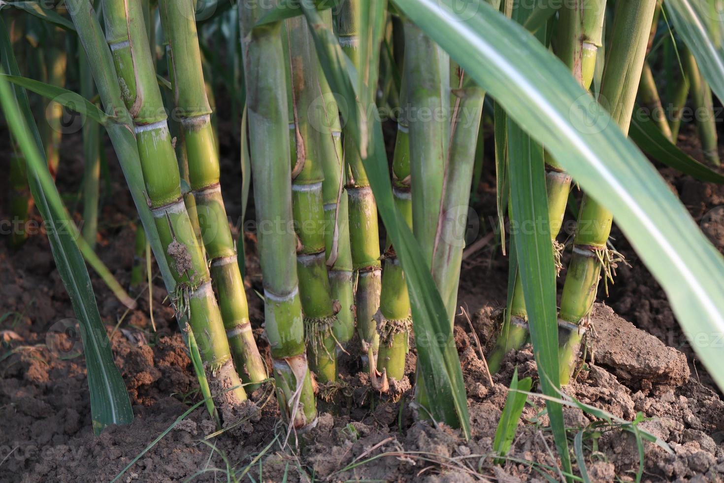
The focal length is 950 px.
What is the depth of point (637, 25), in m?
0.962
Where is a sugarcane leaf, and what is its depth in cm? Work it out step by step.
Pixel: (537, 265)
Edge pixels: (510, 120), (565, 470)
Size in pixels = √((565 - 510)² + (470 - 120)²) = 354 px
Real size ≈ 33.5 cm
Distance = focal length · real size / size in pixels = 950 · 33.5 / 354 = 89.9 cm
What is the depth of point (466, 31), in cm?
75.2
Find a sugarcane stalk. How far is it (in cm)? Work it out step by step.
Pixel: (310, 202)
Edge pixels: (298, 17), (324, 382)
Size in pixels = √((324 - 298)² + (382 - 17)²) = 366 px
Real size ≈ 37.6 cm
Distance = focal length · real size / size in pixels = 950 · 37.6 / 366 = 97.6 cm
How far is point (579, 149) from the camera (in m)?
0.728
